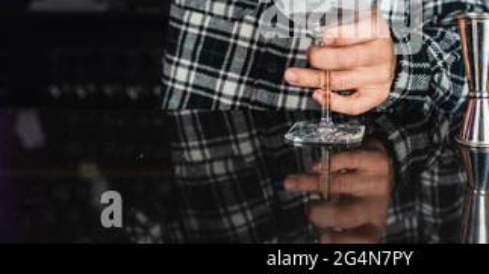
pixel <447, 44> depth value ... 1.39 m
the stainless steel jigger at pixel <480, 79> depth (from camera) ... 1.10 m
the stainless steel jigger at pixel <480, 79> / pixel <249, 55> distance ... 0.47 m
estimated 3D distance, pixel <253, 40> to pixel <447, 44> ... 0.25 m
lens-to-pixel <249, 55> distance ... 1.51 m
lens-to-pixel <253, 40> distance ... 1.51 m
pixel <232, 87> observed depth ... 1.50 m
